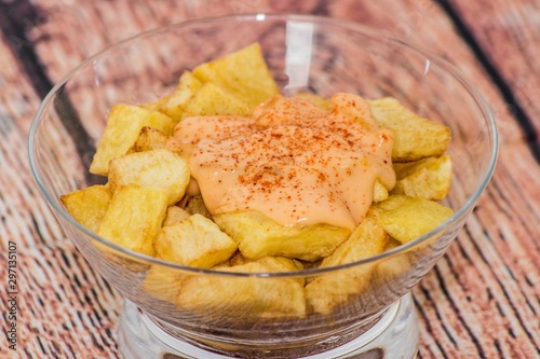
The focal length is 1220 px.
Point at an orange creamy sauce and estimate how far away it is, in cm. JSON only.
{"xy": [289, 161], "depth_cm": 41.2}
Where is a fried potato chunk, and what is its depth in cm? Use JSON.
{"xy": [279, 236], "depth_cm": 38.2}
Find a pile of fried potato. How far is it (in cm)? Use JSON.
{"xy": [248, 235], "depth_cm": 38.5}
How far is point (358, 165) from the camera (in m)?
0.412
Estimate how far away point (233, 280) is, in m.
0.355
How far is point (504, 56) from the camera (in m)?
0.608
